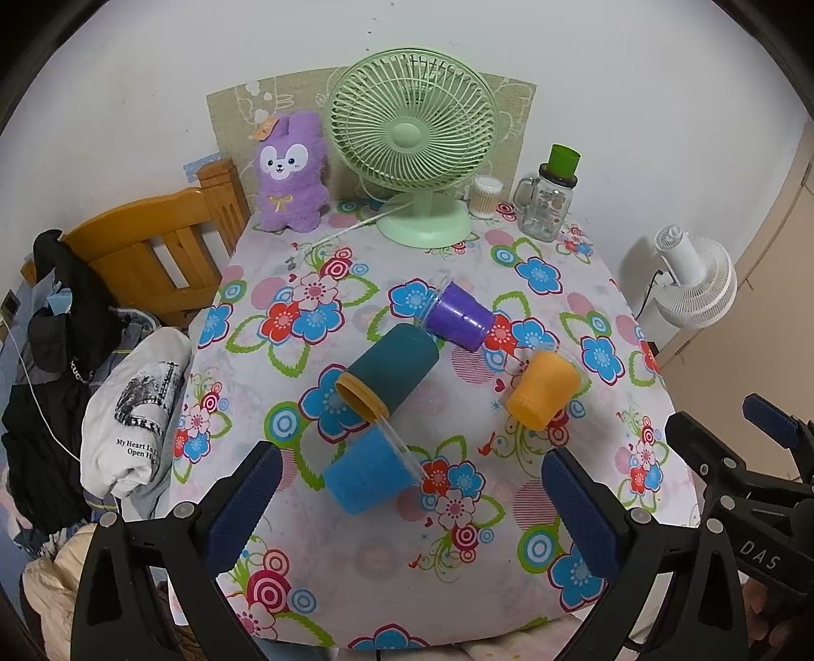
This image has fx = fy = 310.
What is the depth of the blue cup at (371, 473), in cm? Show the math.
Physical span ≈ 6.1 cm
Edges: (349, 444), (390, 498)
Apparent span = sqrt((390 - 349)^2 + (498 - 444)^2) = 68 px
Depth = focal length * physical span / apparent span = 310 * 6.1 / 68 = 27.8 cm
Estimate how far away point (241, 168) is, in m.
0.475
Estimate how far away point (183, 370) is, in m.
0.530
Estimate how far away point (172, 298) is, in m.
0.684
